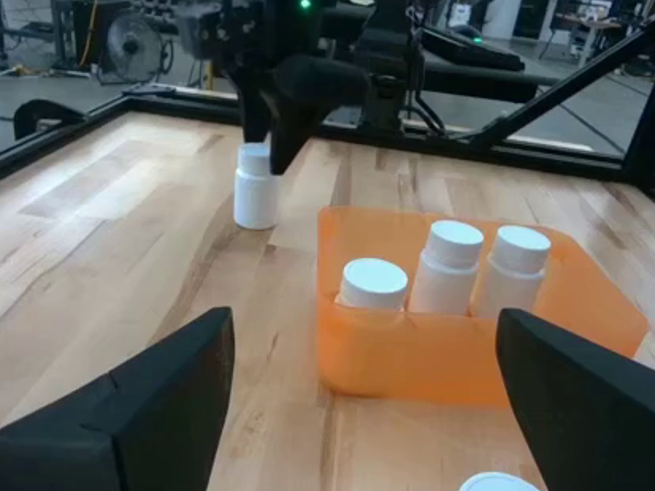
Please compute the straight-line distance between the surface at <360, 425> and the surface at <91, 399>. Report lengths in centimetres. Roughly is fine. 23
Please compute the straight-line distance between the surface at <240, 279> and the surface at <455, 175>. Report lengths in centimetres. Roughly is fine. 35
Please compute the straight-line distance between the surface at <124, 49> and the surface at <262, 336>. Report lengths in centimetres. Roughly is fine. 333
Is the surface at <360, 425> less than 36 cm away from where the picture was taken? Yes
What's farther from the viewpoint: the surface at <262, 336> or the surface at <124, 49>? surface at <124, 49>
